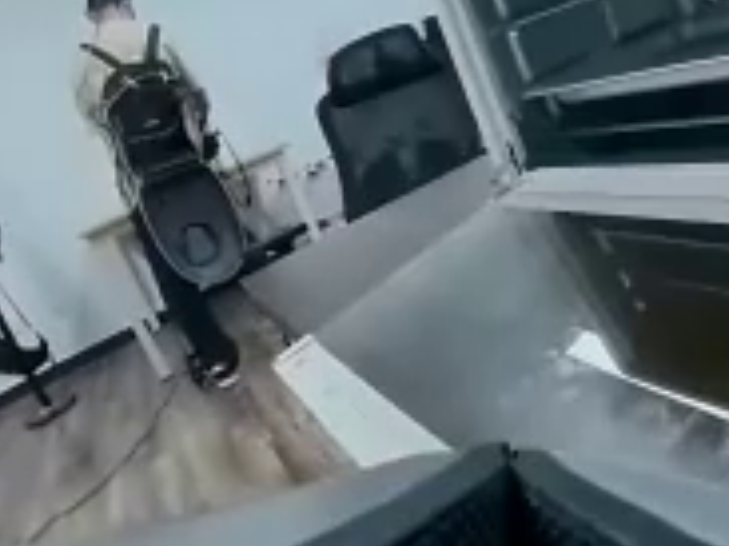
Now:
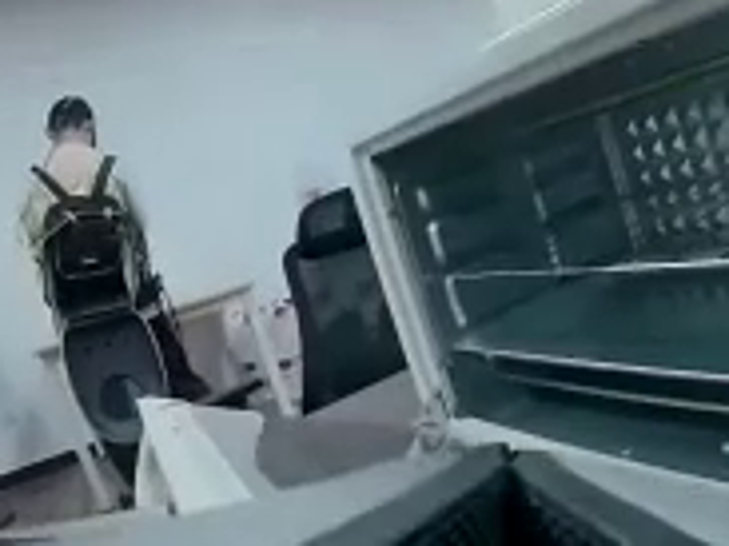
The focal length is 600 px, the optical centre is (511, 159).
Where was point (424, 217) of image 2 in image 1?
out of view
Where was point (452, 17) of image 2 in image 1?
out of view
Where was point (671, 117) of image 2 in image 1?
out of view
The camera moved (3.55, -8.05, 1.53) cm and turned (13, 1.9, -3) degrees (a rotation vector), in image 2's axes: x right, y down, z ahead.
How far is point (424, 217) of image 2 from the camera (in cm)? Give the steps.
In image 1: out of view, so can't triangulate
Depth ≈ 44.3 cm
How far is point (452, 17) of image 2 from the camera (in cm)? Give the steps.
In image 1: out of view, so can't triangulate
Depth ≈ 454.4 cm
